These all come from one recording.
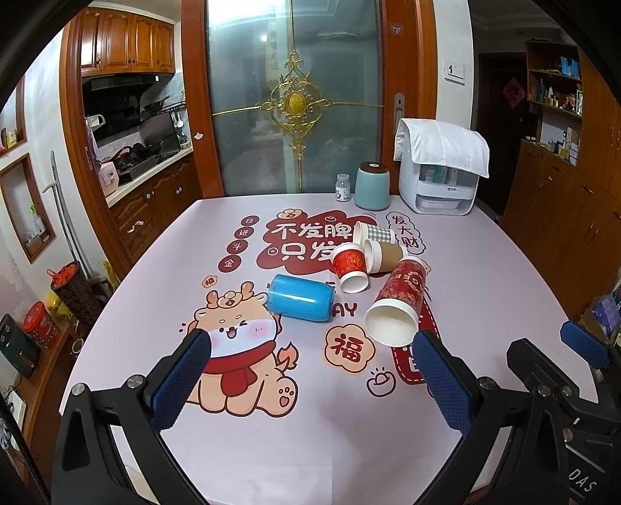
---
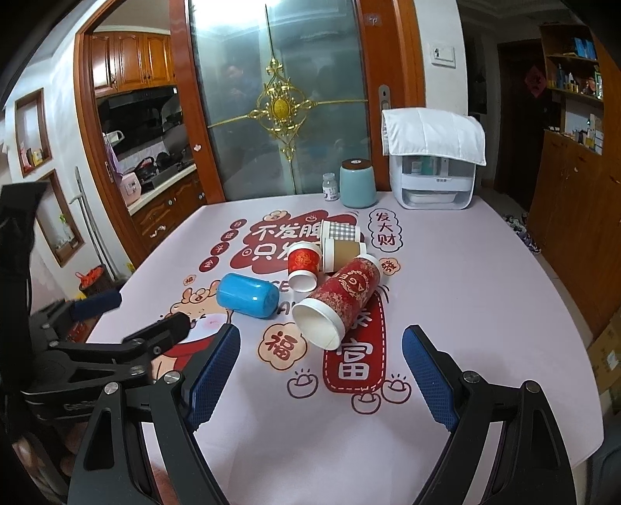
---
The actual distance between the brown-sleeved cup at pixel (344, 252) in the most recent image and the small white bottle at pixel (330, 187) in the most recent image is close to 38.2cm.
